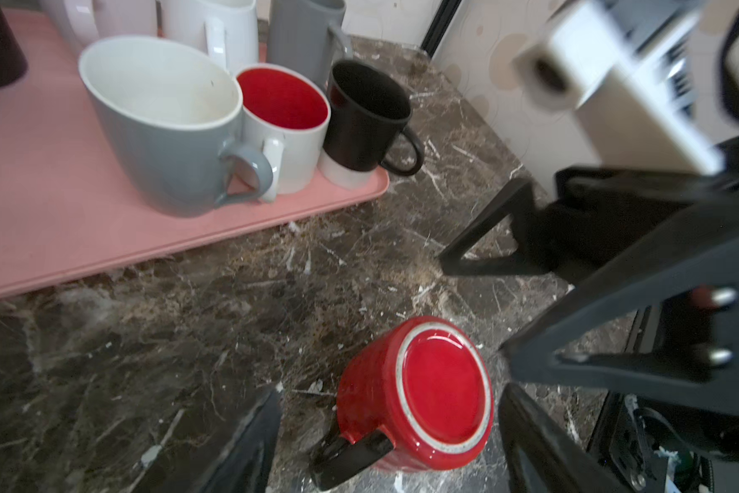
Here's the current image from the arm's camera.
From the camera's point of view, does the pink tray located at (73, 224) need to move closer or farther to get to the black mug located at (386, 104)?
Farther
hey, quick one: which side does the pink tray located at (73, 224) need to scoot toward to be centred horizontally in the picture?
Right
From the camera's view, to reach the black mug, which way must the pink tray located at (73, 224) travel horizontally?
Right
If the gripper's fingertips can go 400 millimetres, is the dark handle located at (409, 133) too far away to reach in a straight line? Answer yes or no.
No
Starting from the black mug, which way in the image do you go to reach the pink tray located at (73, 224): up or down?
Down
